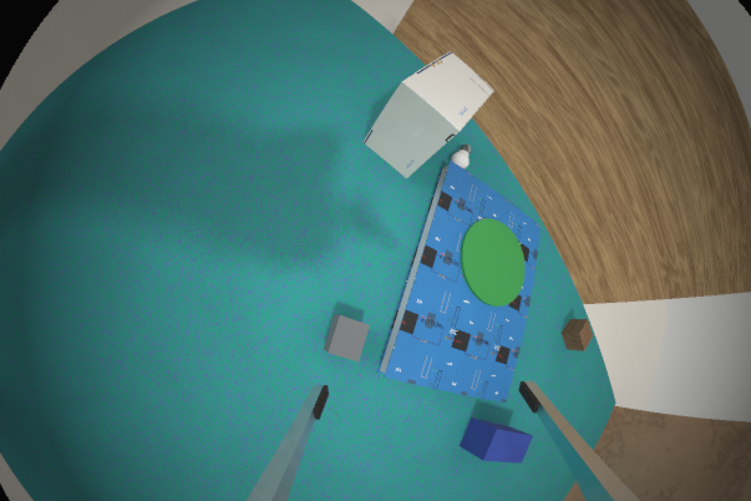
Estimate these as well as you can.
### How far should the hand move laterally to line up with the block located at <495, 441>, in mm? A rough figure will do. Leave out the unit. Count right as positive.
+83

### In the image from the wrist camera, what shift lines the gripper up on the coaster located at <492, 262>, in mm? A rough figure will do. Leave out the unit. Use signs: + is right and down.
+83, -18

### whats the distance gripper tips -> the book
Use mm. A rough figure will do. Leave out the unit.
153

